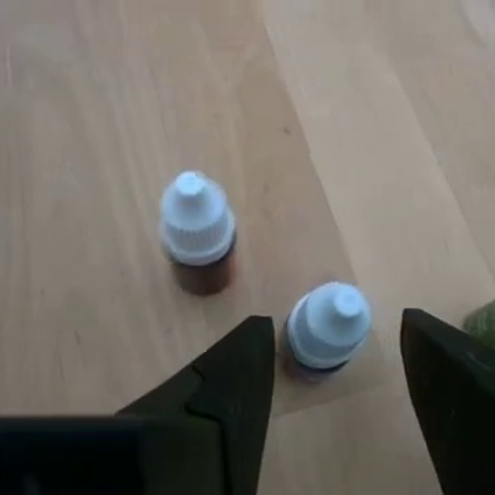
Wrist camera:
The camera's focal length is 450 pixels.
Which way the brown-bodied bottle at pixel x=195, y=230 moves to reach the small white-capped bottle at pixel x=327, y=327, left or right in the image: right.
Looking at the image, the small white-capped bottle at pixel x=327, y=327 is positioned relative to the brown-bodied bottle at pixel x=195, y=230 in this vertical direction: down.
